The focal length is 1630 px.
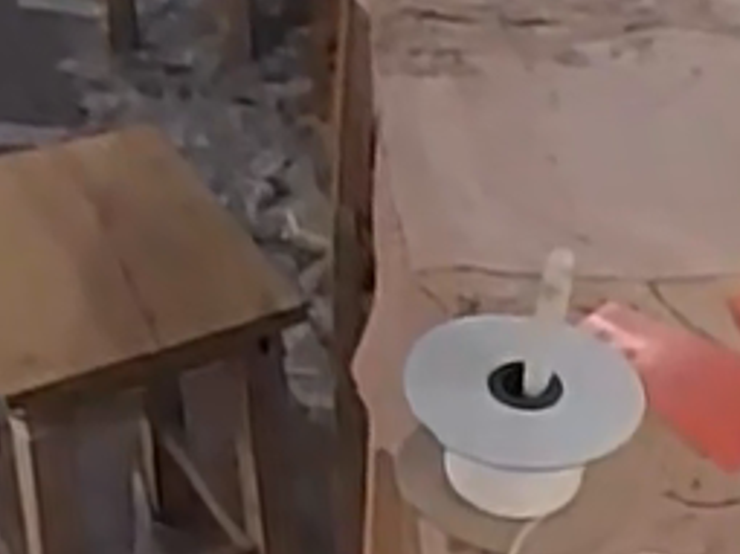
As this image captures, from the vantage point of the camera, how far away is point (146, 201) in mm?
1385

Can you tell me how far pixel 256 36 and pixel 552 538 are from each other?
6.245ft

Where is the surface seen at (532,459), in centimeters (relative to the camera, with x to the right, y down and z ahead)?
(5.9, 6.7, 59.2)

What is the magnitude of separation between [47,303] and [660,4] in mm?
524

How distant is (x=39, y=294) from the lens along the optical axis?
1.258 m

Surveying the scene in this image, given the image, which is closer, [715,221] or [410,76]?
[715,221]

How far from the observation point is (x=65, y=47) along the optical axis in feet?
7.987

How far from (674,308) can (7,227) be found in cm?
72.5

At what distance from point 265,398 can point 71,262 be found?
0.205 metres

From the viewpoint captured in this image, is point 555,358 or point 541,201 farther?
point 541,201

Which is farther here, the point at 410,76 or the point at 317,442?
the point at 317,442

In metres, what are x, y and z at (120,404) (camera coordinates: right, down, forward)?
(-0.238, 0.123, 1.588)

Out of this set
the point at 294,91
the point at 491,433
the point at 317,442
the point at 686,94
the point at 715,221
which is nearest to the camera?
the point at 491,433

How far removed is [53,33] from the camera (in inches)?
97.23

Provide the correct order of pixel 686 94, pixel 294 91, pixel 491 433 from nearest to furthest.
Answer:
pixel 491 433, pixel 686 94, pixel 294 91

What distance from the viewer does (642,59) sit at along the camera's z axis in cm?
93.4

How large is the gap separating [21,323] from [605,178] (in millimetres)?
560

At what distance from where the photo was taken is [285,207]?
6.868 ft

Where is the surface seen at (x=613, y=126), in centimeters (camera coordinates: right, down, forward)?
(12.7, -7.9, 84.7)

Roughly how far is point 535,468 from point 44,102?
189.5cm

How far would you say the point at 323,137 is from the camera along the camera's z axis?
219.2 centimetres

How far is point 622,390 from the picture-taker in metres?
0.620

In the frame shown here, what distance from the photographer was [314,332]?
72.52 inches
